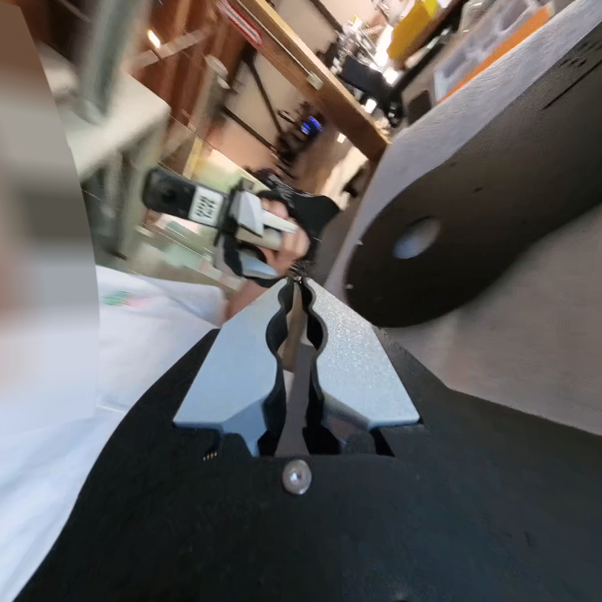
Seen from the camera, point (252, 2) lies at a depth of 231 cm.
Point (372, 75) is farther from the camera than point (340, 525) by 213 cm.
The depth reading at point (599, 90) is 14 cm.
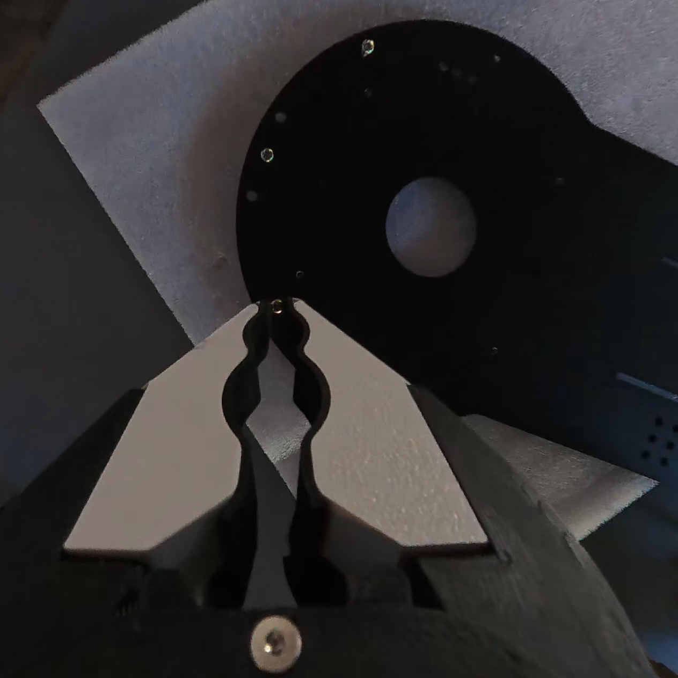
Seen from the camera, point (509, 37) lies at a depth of 19 cm.
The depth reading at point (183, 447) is 8 cm.
